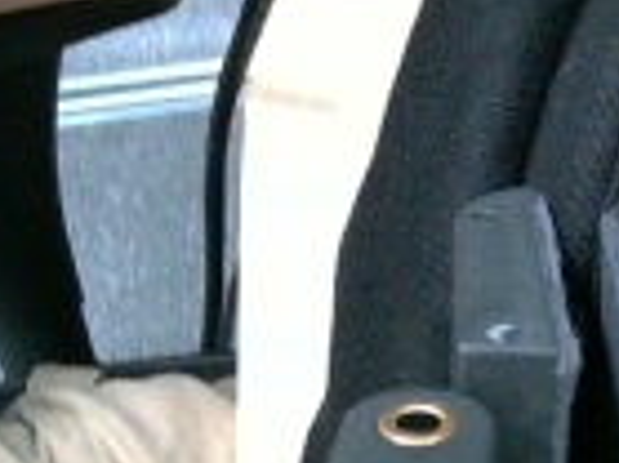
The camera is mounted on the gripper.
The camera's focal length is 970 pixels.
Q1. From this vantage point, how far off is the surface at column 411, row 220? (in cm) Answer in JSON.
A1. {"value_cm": 11.4}

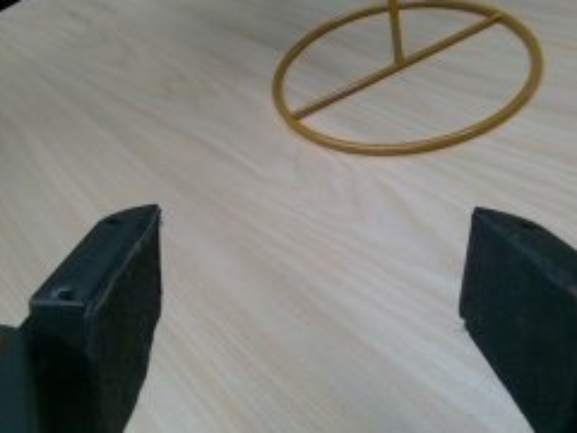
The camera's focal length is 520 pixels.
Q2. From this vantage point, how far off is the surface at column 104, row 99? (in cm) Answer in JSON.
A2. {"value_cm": 38.4}

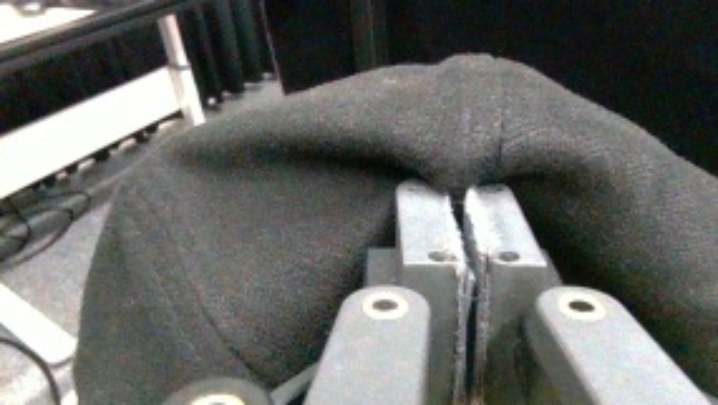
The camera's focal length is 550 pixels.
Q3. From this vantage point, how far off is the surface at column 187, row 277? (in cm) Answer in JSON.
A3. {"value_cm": 9.8}

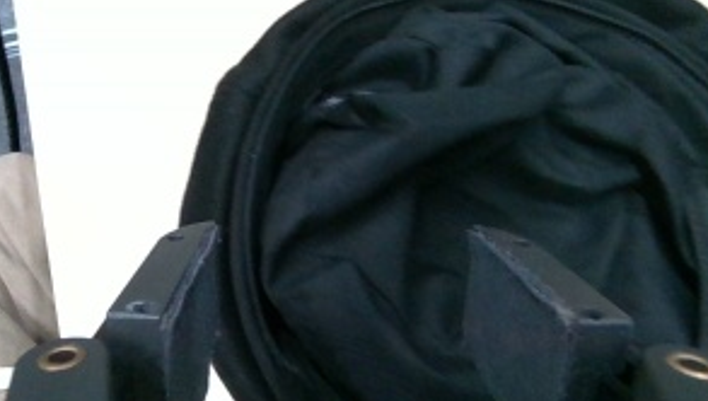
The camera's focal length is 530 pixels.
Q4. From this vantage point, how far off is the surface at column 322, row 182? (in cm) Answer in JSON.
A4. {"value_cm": 17.1}

